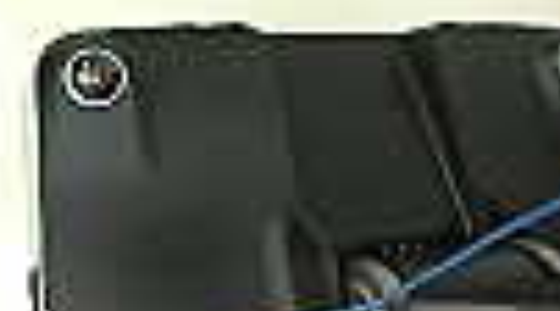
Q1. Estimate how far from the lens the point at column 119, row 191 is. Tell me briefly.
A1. From the lens, the point at column 119, row 191 is about 42.3 cm away.

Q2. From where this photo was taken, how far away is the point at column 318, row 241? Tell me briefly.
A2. The z-distance from the camera to the point at column 318, row 241 is 43.8 cm.

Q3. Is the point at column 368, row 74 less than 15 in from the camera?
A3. No.

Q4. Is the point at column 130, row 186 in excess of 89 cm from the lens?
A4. No.

